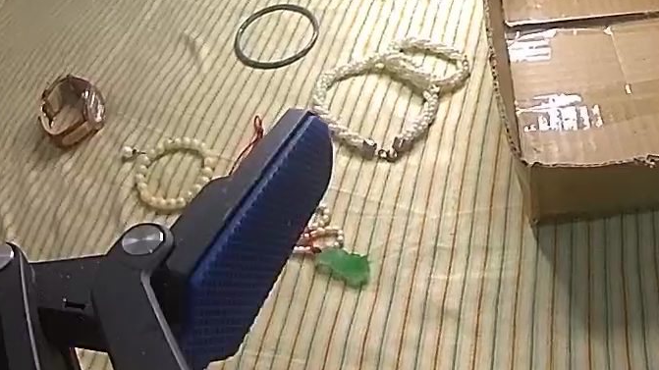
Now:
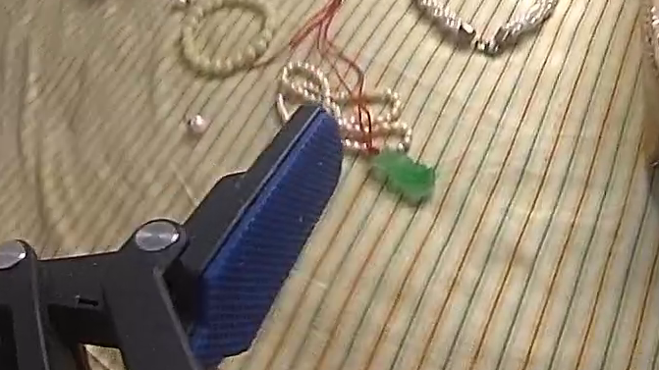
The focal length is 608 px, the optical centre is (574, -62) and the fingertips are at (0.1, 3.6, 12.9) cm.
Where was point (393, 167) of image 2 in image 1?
[334, 260]
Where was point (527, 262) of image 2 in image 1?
[454, 314]
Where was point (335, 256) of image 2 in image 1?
[305, 336]
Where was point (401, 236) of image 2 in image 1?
[352, 312]
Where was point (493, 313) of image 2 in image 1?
[437, 357]
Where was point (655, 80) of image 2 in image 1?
[518, 159]
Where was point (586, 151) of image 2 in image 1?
[482, 223]
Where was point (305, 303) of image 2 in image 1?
out of view
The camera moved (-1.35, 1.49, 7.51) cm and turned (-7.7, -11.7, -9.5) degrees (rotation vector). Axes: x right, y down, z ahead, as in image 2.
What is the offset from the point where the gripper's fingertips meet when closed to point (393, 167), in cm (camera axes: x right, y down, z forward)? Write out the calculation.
In image 1: (334, 260)
Lens distortion: too large to triangulate
Estimated depth ≈ 25.0 cm
Right of the camera ≈ -8.1 cm
Down from the camera ≈ 10.2 cm
Offset = (right, down, depth) − fingertips = (-8.1, 10.2, 25.0) − (0.1, 3.6, 12.9) = (-8.2, 6.6, 12.1) cm
Is that point where the fingertips would close? no
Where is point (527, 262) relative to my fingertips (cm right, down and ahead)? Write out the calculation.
In image 1: (454, 314)
Lens distortion: too large to triangulate
Estimated depth ≈ 22.5 cm
Right of the camera ≈ -1.9 cm
Down from the camera ≈ 13.4 cm
Offset = (right, down, depth) − fingertips = (-1.9, 13.4, 22.5) − (0.1, 3.6, 12.9) = (-2.0, 9.8, 9.6) cm
Is that point where the fingertips would close? no
